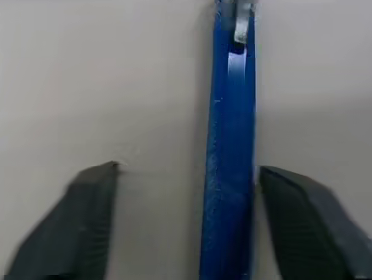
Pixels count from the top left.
**Question:** Which object lies further away from the lens, the spot at pixel [75, 193] or the cutter at [228, 161]?
**Answer:** The cutter at [228, 161]

**Question:** Need the closer of the spot at pixel [340, 256] and the spot at pixel [218, 162] to the camera.
**Answer:** The spot at pixel [340, 256]

**Question:** Would the spot at pixel [245, 23] be more than 200 mm from the camera in this shot? (yes/no)
**Answer:** No

**Question:** I'd like to know the distance between the cutter at [228, 161] and the spot at pixel [245, 23].
**Answer:** 45 mm

**Question:** I'd like the distance from the camera to the spot at pixel [187, 252].
**Answer:** 93 mm

**Question:** Depth reading at the spot at pixel [299, 225]?
**Answer:** 76 mm

